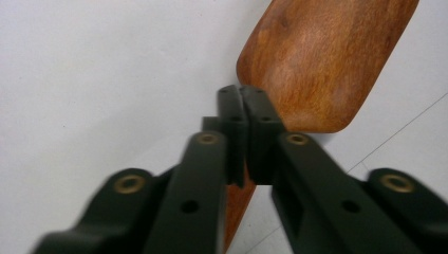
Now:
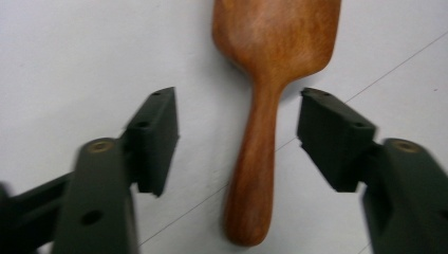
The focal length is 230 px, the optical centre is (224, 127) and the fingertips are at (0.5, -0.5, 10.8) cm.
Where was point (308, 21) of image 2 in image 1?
[332, 80]
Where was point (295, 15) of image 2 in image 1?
[322, 70]
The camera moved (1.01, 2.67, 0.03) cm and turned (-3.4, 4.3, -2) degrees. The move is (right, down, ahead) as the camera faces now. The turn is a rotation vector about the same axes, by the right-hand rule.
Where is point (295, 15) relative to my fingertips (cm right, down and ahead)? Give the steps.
Same point in image 1: (322, 70)
Lens distortion: small
Without the rotation = (322, 70) rotated by (3.4, -4.3, 2) degrees = (306, 60)
Shift in y = 60 - 15 = 45 px
Pixels from centre = 60 - 127 = -67 px
Depth = (focal length * move down - pixels from centre * move ahead) / shift = (230 * 2.67 - (-67) * 0.03) / 45 = (614.1 - (-2.01)) / 45 = 616.11 / 45 = 13.7 cm
Right of the camera = (x - centre x) * depth / focal length = (295 - 224) * 13.7 / 230 = 4.2 cm
Down from the camera = (y - centre y) * depth / focal length = (15 - 127) * 13.7 / 230 = -6.7 cm
From the fingertips = (right, down, depth) - fingertips = (4.2, -6.7, 13.7) - (0.5, -0.5, 10.8) = (3.7, -6.2, 2.9) cm
If I closed now, would that point be between the fingertips? no
